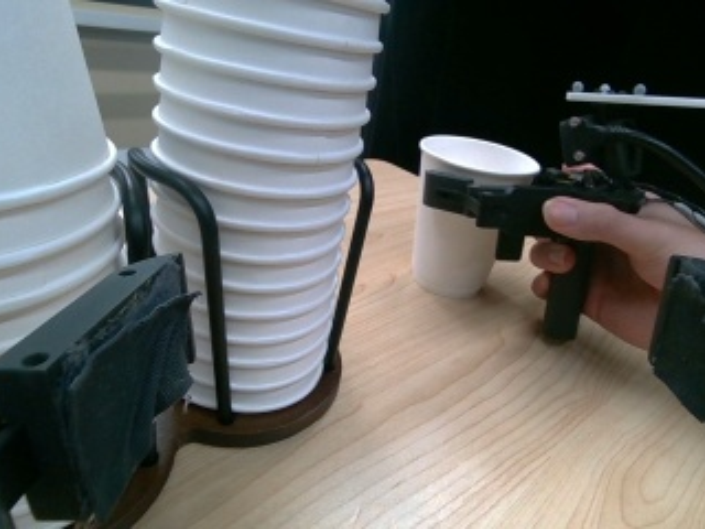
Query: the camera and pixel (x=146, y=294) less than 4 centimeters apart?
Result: Nope.
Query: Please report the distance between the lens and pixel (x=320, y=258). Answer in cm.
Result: Approx. 21.3 centimeters.
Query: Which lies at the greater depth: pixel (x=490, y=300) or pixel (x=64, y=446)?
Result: Pixel (x=490, y=300).
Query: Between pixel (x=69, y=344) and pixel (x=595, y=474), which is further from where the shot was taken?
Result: Pixel (x=595, y=474).
